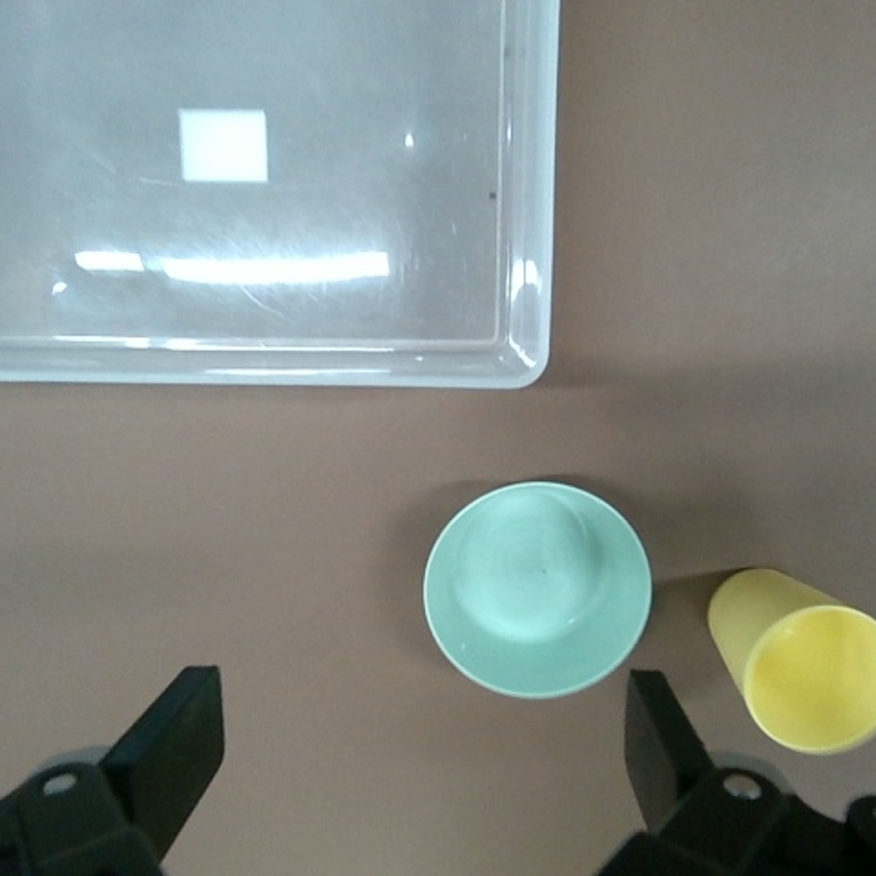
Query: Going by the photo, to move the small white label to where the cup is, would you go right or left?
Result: right
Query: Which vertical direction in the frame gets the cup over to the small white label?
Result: up
